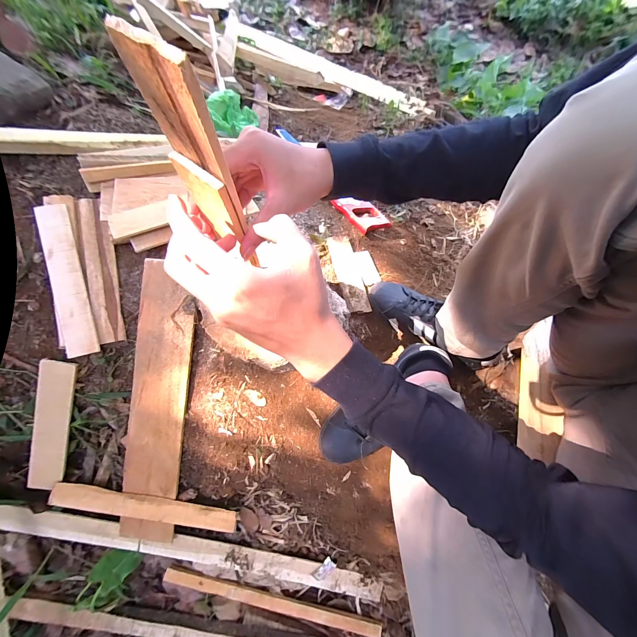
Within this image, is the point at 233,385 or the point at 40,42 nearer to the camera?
the point at 233,385

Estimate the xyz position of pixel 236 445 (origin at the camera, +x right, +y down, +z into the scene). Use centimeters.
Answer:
(-15.3, 23.8, 52.1)

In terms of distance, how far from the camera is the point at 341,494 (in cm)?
52.3

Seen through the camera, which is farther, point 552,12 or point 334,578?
point 552,12

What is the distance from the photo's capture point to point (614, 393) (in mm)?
337

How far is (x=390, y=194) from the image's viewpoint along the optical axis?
1.048ft

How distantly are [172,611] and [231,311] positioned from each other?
2.502ft

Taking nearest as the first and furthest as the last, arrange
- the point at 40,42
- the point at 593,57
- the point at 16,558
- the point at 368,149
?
the point at 368,149
the point at 16,558
the point at 40,42
the point at 593,57

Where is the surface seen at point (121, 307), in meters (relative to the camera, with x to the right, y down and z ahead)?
(-0.378, -0.021, 0.533)

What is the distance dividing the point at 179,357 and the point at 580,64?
2.228 m

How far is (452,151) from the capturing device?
295 millimetres

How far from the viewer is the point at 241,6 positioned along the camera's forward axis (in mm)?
1447

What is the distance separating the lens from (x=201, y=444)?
20.70 inches

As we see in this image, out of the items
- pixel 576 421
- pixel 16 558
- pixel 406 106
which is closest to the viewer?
pixel 576 421

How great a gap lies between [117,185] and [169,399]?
0.430 m

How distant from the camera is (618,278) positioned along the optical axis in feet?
0.644

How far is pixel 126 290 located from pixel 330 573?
2.283 ft

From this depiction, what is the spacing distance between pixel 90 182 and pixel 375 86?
3.861 feet

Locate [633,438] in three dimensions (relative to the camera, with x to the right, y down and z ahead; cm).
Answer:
(34.5, 13.1, 30.5)

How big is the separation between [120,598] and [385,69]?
1.956 metres

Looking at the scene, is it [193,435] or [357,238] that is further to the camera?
[357,238]

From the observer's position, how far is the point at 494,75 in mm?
1122

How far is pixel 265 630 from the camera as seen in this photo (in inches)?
22.09
